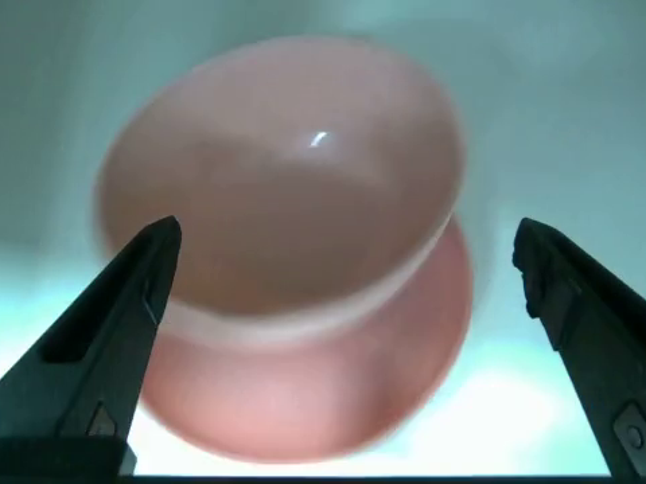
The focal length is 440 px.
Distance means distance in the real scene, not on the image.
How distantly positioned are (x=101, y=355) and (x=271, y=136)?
6.13 inches

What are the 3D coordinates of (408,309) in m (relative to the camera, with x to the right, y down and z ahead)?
(0.034, 0.027, 0.175)

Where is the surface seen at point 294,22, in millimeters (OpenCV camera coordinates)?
(-21, -161, 317)

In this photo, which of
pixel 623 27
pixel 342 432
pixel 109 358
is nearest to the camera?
pixel 109 358

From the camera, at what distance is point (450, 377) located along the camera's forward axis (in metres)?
0.18

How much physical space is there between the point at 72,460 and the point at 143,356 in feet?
0.13

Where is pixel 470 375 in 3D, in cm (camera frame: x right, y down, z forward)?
(6.0, 5.5, 17.7)

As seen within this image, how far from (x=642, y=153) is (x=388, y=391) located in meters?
0.17

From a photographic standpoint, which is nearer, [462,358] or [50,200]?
[462,358]

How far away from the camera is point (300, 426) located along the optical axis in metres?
0.17

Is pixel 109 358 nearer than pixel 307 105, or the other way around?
pixel 109 358

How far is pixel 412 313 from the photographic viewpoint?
0.17m

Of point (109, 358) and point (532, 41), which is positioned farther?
point (532, 41)

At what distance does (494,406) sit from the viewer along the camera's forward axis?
0.556 feet

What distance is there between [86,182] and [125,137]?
0.12 metres

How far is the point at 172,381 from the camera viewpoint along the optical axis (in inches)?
7.28

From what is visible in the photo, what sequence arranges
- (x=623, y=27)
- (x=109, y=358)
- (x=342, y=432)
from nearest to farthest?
(x=109, y=358)
(x=342, y=432)
(x=623, y=27)

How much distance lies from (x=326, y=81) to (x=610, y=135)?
145 millimetres

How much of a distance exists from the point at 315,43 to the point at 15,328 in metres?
0.22

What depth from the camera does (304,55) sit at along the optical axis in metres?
0.20

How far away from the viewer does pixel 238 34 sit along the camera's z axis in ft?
1.06

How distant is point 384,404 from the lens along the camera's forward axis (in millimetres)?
163

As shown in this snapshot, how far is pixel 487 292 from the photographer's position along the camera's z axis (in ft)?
0.63
